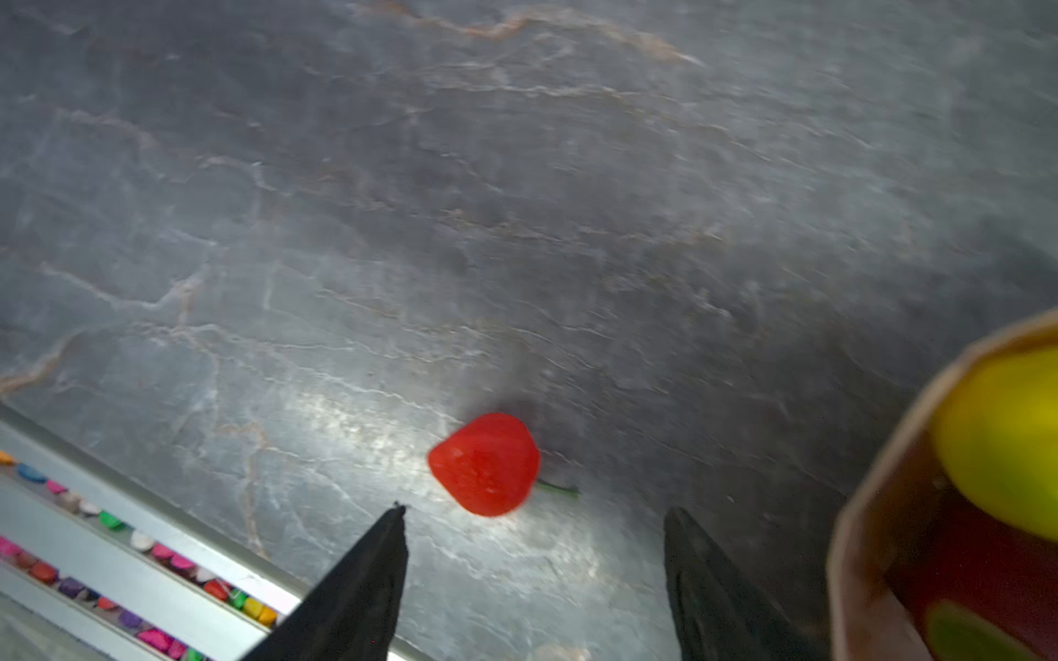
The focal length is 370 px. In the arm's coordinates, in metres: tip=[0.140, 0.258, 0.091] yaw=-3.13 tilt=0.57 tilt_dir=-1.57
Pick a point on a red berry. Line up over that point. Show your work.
Red berry: at (486, 460)
Going straight down, the gripper lands at: (530, 471)
Offset right in the image ~ -0.016 m
Offset up in the image ~ 0.005 m
Image right, in the arm's axes = (cos(yaw), sin(yaw)) = (cos(-3.13), sin(-3.13)) = (-1.000, -0.012)
Image up, in the arm's axes = (-sin(yaw), cos(yaw)) = (0.012, -1.000)
Move = offset right * image right + offset up * image up = -0.016 * (-1.000, -0.012) + 0.005 * (0.012, -1.000) = (0.016, -0.005) m
Target = tip + move = (0.140, 0.258) + (0.016, -0.005) = (0.156, 0.253) m
Distance to move = sqrt(0.016**2 + (-0.005)**2) = 0.017 m
Lined up already (within 0.02 m)? 0.017 < 0.02, so yes
